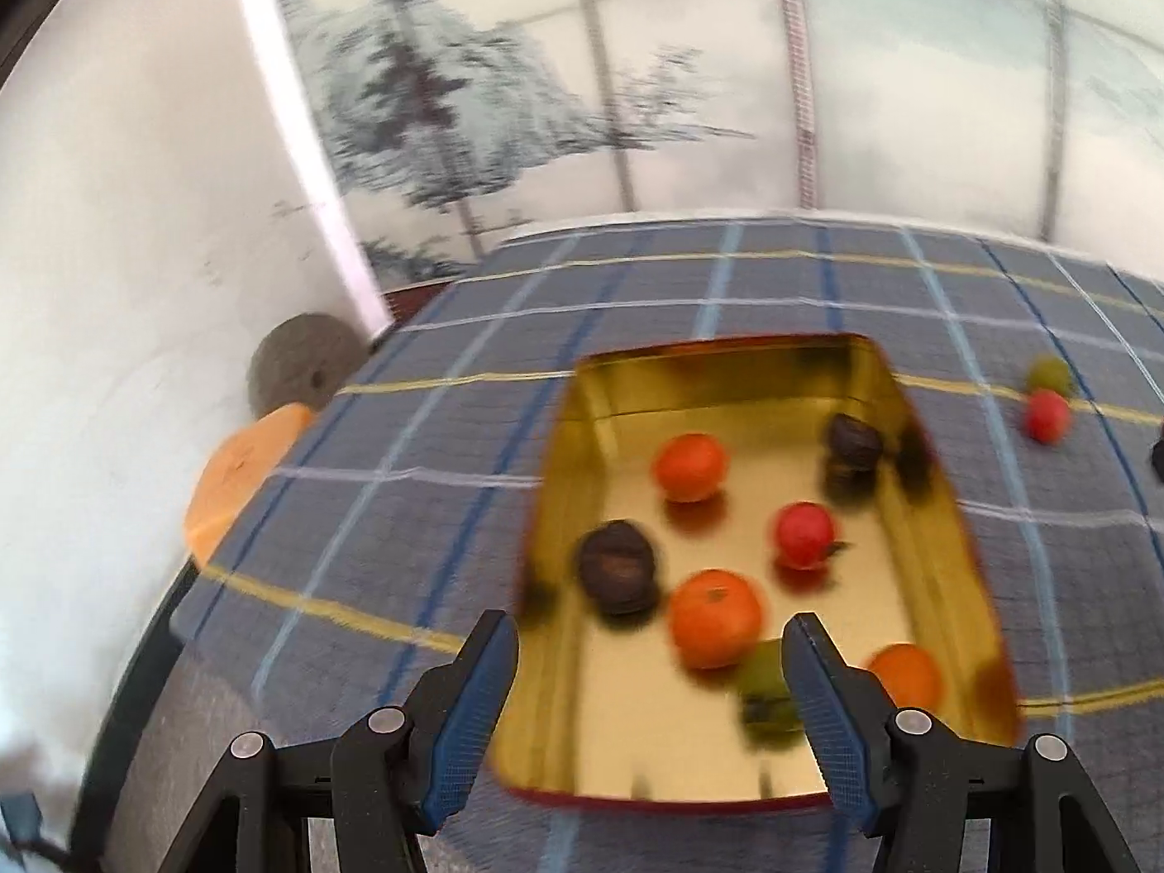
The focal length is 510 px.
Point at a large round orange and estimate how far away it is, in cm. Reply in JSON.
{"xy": [716, 611], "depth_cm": 19.0}
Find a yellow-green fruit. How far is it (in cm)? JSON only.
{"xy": [1051, 372], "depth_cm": 25.9}
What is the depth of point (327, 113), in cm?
102.1
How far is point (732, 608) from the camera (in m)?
0.190
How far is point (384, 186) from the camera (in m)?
1.224
